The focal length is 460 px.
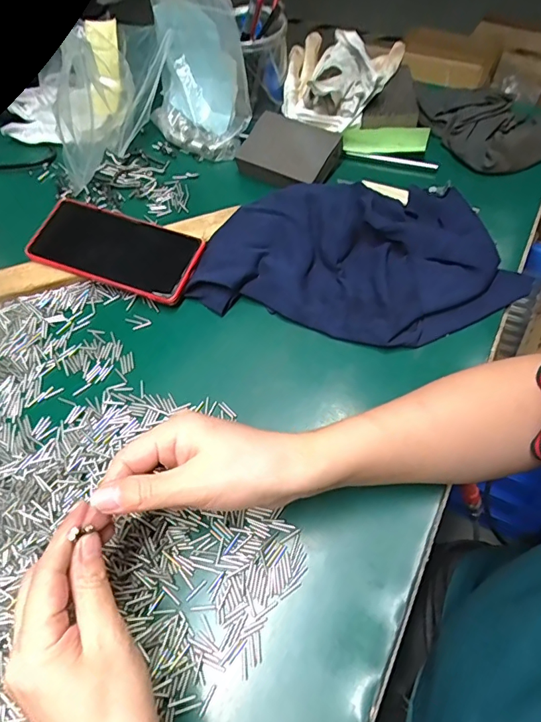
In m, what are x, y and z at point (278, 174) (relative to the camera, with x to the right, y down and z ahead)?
(0.008, -0.201, 0.495)

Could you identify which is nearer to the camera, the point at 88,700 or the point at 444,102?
the point at 88,700

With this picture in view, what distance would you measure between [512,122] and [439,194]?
0.466 ft

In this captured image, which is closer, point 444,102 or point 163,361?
point 163,361

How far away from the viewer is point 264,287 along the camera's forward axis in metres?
0.43

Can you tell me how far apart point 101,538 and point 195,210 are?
0.42m

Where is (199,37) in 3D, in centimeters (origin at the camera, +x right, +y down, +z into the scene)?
(-7.6, -34.9, 49.5)

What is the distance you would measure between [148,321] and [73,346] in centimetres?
7.1

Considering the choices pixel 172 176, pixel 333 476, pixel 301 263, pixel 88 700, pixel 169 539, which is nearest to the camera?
pixel 88 700

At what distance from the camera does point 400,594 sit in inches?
11.93

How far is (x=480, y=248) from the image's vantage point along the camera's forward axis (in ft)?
1.37

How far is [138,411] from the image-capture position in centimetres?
38.2

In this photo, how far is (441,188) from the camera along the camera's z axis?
47.2cm

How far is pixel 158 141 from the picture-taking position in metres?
0.55

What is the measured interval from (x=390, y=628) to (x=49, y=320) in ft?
1.24

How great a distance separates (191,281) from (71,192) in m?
0.22

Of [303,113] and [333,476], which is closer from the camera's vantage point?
[333,476]

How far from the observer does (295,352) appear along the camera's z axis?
404mm

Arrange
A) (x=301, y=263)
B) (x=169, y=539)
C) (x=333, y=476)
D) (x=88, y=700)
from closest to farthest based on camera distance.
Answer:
1. (x=88, y=700)
2. (x=333, y=476)
3. (x=169, y=539)
4. (x=301, y=263)

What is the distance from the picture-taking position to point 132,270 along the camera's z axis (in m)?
0.42

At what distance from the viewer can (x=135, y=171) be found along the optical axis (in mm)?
533

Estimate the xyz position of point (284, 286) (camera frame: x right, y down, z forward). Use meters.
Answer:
(0.013, -0.068, 0.420)

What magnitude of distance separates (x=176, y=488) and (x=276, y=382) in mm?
156
